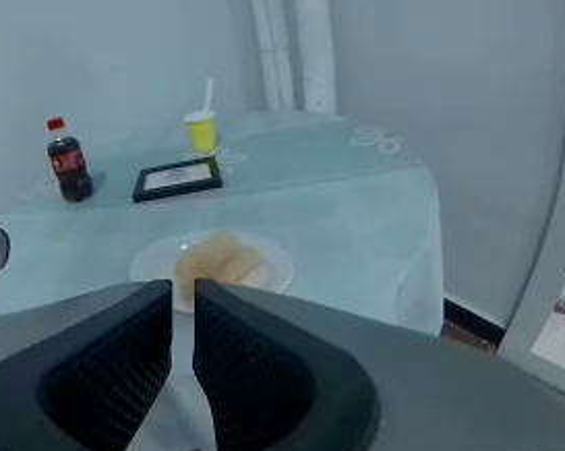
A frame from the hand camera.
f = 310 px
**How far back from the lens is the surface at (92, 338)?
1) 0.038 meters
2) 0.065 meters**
2

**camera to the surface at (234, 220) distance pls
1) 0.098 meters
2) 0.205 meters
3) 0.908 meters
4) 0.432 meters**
4

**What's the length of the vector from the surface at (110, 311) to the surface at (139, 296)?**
0.015 meters

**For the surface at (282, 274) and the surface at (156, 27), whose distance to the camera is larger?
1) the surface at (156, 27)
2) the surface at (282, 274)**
1

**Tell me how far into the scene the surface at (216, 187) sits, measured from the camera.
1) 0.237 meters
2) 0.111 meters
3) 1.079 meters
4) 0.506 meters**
4

